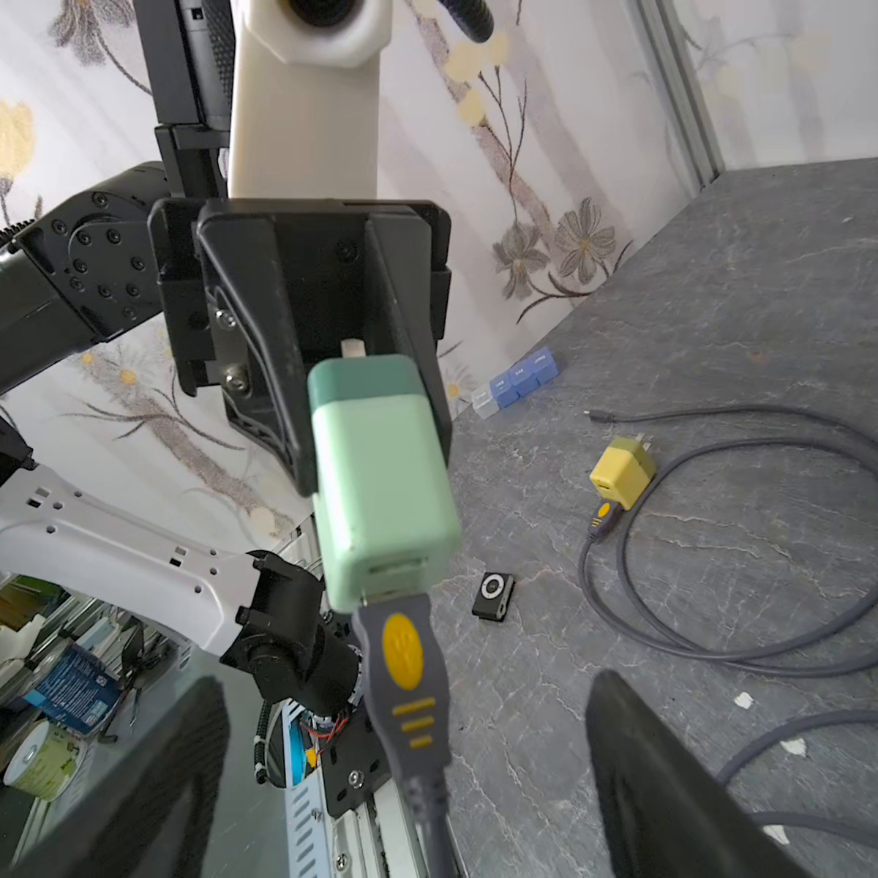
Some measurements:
Prompt: aim check on the green charger at (380, 488), tolerance 49 millimeters
Return a boolean.
Response: True

Prompt: I need the distance between the fingertips and the yellow charger at (622, 473).
Response: 369 millimeters.

Prompt: The grey plug: still ahead of the fingertips after they advance 20 millimeters in the direction they face? Return a boolean.
Response: False

